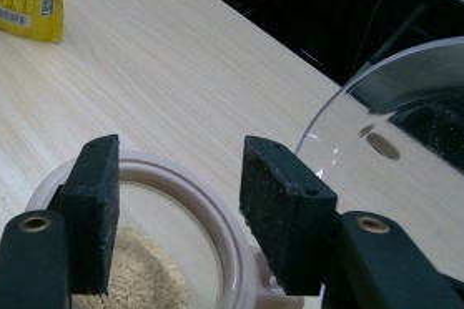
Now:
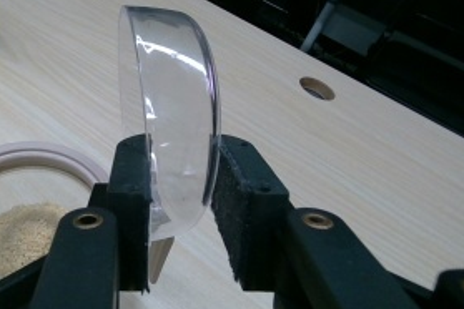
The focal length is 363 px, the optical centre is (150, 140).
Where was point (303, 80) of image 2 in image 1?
[367, 134]
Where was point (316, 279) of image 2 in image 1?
on the gripper
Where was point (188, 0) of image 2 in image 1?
[252, 32]
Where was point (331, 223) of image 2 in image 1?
on the gripper
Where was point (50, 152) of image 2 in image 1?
[164, 166]
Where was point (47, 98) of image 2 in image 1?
[112, 104]
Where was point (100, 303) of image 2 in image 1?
on the gripper
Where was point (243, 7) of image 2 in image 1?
hidden
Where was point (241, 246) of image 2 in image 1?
on the gripper
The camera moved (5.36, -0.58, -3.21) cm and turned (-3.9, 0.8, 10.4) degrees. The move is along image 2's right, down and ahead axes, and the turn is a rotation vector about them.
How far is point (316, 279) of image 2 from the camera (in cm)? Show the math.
Match in image 1: it moves with the camera, so can't triangulate
Estimated depth ≈ 5.7 cm
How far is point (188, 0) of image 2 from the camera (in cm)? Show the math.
Match in image 1: (252, 32)
Lens distortion: small
Without the rotation = (252, 32) rotated by (3.9, -0.8, -10.4) degrees = (225, -12)
Shift in x = 225 - 188 = 37 px
Pixels from centre = 225 - 150 = 75 px
Depth = (focal length * move right - pixels from centre * move ahead) / shift = (363 * 5.36 - 75 * (-3.21)) / 37 = (1945.68 - (-240.75)) / 37 = 2186.43 / 37 = 59.1 cm
